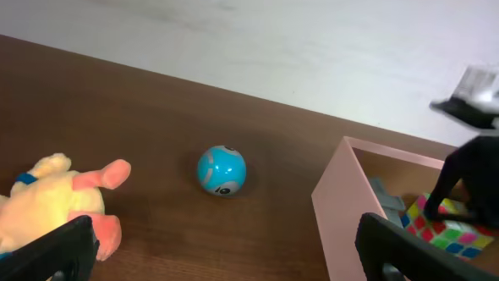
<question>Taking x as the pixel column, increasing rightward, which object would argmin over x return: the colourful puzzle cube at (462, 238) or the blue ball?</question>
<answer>the blue ball</answer>
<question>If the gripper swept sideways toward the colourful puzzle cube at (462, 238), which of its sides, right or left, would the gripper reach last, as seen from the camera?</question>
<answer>right</answer>
